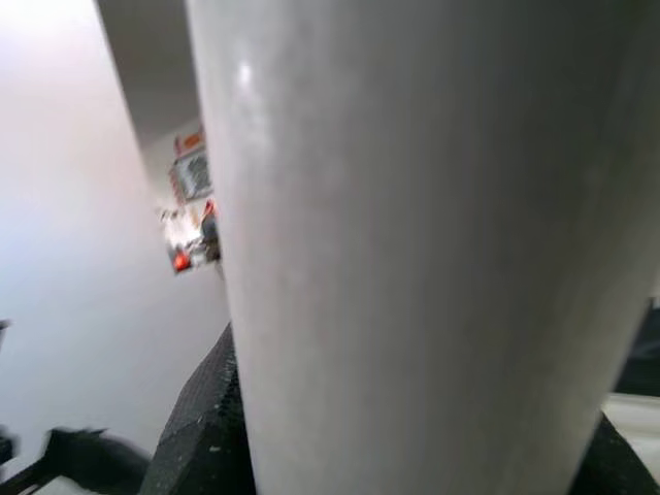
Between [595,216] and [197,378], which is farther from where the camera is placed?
[197,378]

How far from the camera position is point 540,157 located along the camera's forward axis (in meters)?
0.05

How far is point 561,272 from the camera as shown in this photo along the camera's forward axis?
5.6cm

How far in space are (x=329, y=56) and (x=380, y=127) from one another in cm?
1.1

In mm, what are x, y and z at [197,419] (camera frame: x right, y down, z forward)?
(-22, 27, 66)

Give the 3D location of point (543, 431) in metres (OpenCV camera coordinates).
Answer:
(0.031, 0.028, 0.062)

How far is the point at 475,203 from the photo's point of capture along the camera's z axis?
2.10 inches

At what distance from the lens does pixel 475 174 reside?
0.173 feet

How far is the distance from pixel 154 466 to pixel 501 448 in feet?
0.17

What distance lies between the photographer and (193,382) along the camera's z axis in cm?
7.6

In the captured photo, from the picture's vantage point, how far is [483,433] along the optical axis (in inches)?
2.40

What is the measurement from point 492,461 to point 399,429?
15 millimetres

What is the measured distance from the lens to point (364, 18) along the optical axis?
0.05 m

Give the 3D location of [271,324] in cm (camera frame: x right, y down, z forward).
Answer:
(-1.0, 1.2, 6.3)

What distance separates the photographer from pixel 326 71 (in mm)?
54

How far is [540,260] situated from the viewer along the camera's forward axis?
0.06 metres

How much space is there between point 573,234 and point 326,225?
3.3cm

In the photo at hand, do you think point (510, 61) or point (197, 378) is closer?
point (510, 61)

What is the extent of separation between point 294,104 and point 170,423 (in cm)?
5.4
